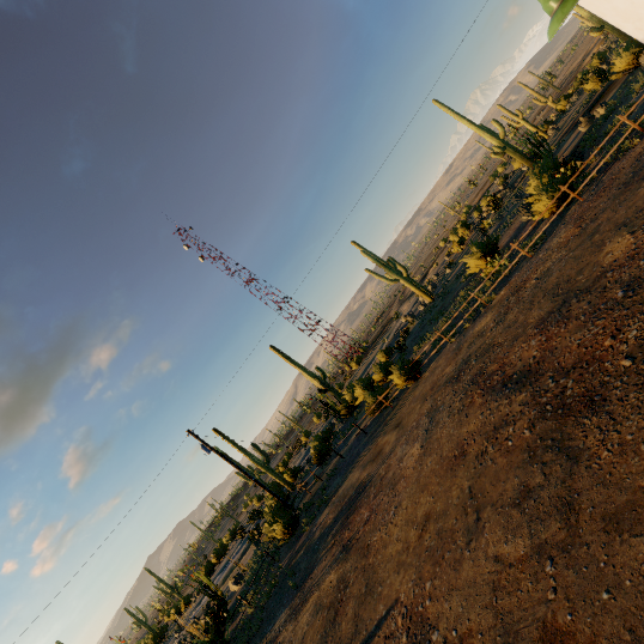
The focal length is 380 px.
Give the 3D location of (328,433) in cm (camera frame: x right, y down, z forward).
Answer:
(60, 959, 3218)

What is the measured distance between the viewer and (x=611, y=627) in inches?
149

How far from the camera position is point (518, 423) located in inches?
306

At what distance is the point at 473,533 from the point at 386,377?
21.1 metres

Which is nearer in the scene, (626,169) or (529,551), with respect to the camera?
(529,551)

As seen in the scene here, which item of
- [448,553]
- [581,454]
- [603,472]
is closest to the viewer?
[603,472]

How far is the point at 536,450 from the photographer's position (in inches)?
264

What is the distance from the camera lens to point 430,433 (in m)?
12.1

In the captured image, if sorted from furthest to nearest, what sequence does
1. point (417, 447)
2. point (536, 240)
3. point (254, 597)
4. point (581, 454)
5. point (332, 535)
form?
point (254, 597), point (536, 240), point (332, 535), point (417, 447), point (581, 454)

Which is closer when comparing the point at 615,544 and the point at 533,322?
the point at 615,544

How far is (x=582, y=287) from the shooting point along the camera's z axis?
9.34 meters

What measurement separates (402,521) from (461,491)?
240 centimetres

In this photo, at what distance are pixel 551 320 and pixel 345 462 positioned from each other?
15606 mm

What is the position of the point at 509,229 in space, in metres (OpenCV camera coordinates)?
(12.87, -6.28, 26.84)

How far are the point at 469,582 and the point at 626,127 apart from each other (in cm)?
1931

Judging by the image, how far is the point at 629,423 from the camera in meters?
5.30

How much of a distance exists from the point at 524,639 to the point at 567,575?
3.08 ft

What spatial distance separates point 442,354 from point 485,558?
13.3m

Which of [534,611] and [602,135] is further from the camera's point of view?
[602,135]

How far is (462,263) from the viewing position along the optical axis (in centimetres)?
3671

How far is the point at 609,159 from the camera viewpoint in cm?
1480

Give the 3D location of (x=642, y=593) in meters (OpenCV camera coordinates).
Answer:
(3.20, 2.72, 3.75)

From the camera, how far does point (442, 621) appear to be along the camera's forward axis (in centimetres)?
596
